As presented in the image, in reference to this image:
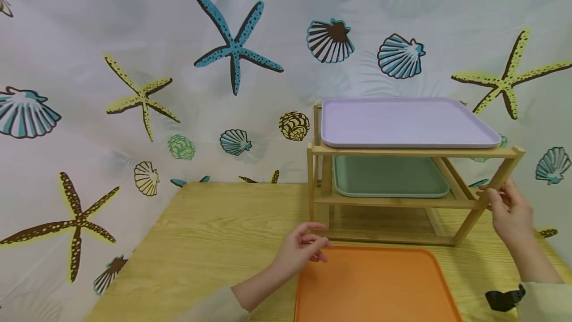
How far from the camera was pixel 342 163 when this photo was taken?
598 millimetres

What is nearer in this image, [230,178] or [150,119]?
[150,119]

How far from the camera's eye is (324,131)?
0.45 metres

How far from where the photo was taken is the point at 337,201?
1.626ft

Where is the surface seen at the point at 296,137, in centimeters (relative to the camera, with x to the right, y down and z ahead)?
(-1.6, -7.0, 66.5)

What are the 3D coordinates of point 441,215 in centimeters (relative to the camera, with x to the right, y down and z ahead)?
(37.4, 16.6, 63.7)

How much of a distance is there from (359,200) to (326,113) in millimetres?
216

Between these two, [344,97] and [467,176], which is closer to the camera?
[344,97]

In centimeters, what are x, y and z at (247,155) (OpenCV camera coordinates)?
(-16.4, -1.3, 71.3)

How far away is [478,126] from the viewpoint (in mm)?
439

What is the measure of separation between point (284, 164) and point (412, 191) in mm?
375

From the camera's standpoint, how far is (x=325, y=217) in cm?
62.6

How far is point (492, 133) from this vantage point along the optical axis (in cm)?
41.9

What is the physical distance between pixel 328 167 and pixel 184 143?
0.44 m

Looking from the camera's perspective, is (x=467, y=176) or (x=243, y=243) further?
(x=467, y=176)

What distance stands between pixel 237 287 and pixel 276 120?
0.42m

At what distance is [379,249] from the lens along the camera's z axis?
529 millimetres

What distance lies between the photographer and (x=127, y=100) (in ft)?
1.72

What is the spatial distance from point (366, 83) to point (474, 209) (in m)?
0.38

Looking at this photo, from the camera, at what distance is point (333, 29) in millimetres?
472

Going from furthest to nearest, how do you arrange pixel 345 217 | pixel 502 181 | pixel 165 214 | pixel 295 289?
pixel 165 214 > pixel 345 217 > pixel 295 289 > pixel 502 181

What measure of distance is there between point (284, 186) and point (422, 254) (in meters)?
0.43

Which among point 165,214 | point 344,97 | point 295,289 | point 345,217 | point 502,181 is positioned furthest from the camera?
point 165,214
